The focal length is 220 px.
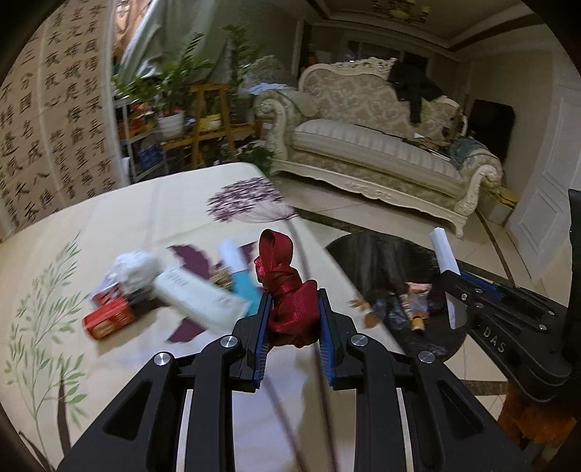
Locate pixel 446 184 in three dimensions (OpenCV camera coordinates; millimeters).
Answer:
(1028, -396, 1203)

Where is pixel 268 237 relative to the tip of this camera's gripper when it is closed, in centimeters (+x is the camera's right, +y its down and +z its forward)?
(-1.4, -3.9, -0.4)

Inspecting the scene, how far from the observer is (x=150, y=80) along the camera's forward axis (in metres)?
0.763

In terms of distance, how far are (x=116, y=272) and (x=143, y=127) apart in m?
1.310

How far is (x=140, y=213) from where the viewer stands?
0.868 ft

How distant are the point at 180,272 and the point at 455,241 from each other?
5.844 feet

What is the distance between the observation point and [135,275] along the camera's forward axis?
154 mm

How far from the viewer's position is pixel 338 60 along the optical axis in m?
3.658

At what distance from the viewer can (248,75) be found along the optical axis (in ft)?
7.520

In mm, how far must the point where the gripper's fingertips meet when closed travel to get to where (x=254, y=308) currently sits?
58

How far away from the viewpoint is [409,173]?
4.171ft

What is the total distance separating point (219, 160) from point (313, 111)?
3.136ft

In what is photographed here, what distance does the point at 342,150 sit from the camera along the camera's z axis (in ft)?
4.423

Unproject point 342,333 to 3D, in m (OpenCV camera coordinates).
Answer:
(0.020, 0.037, 0.085)

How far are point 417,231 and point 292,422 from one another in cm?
155.3

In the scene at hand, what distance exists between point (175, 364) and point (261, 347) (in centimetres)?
3.4

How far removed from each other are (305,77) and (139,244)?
88.16 inches

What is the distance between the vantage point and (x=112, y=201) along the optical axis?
28.5cm

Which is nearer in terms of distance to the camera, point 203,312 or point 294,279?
point 294,279

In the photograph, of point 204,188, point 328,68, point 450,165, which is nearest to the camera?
point 204,188

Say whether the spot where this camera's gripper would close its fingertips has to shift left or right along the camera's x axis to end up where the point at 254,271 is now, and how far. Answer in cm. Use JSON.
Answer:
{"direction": "left", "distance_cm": 3.7}

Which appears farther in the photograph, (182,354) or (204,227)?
(204,227)

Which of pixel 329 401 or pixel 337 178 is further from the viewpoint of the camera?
pixel 337 178

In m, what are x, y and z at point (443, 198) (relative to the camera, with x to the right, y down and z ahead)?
(1.067, -0.325, 1.291)

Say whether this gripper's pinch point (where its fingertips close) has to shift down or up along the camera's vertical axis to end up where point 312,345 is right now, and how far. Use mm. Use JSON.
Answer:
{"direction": "down", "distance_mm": 43}

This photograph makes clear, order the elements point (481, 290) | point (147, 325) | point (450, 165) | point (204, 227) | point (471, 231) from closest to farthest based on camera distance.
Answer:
point (481, 290)
point (147, 325)
point (204, 227)
point (450, 165)
point (471, 231)

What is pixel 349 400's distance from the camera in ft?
0.414
